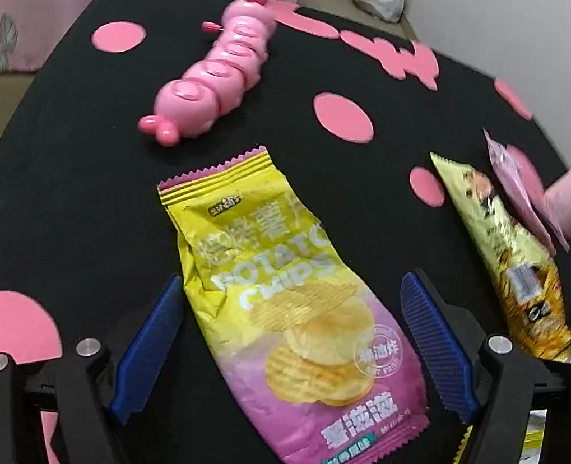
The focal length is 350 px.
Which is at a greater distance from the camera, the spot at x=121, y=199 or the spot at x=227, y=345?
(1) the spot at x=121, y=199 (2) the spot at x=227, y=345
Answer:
1
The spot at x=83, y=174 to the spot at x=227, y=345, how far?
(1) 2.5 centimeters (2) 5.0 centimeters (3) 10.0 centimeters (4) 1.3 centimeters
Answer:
3
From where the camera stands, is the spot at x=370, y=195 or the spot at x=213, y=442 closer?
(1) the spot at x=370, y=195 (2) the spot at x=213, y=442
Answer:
2
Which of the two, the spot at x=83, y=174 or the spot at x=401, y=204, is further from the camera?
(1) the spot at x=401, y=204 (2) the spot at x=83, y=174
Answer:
1
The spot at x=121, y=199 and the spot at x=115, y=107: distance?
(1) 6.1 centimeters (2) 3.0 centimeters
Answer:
1
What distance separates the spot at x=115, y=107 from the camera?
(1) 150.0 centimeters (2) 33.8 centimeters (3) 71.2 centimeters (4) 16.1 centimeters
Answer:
4
